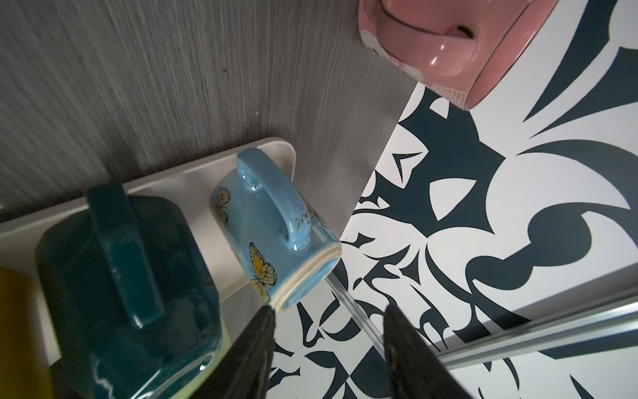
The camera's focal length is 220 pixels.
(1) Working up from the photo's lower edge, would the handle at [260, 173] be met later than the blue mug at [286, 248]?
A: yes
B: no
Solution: A
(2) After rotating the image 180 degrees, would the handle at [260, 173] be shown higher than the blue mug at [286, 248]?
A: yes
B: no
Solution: B
